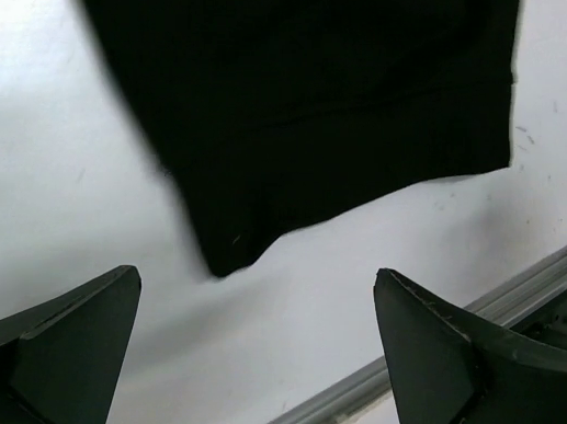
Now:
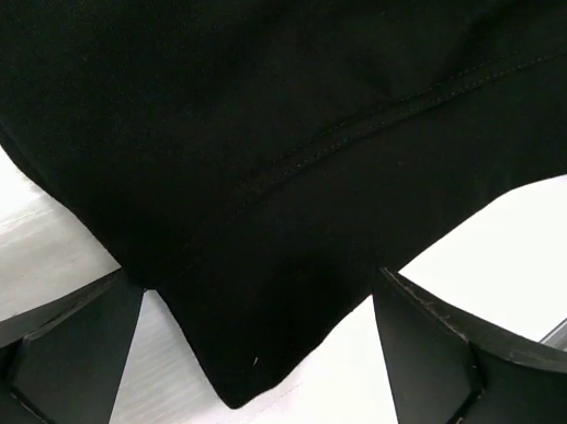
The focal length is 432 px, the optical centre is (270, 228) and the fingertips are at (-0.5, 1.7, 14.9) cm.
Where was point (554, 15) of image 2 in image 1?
[453, 65]
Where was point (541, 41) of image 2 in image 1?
[443, 79]
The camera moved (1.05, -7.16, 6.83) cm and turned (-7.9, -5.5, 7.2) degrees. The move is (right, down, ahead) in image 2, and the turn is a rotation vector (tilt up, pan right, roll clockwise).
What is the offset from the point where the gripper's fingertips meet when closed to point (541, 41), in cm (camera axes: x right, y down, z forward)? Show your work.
In image 1: (443, 79)
Lens distortion: small
With the camera's turn undone = (443, 79) rotated by (7.9, 5.5, -7.2) degrees = (480, -26)
Parallax in y = -26 - 41 = -67 px
Pixels from centre = -26 - 228 = -254 px
Depth = (focal length * move down - pixels from centre * move ahead) / parallax = (432 * (-7.16) - (-254) * 6.83) / (-67) = (-3093.12 - (-1734.82)) / (-67) = -1358.3 / (-67) = 20.3 cm
Right of the camera: about 12.9 cm
Down from the camera: about -9.0 cm
Offset = (right, down, depth) - fingertips = (12.9, -9.0, 20.3) - (-0.5, 1.7, 14.9) = (13.4, -10.7, 5.4) cm
Between the fingers? no
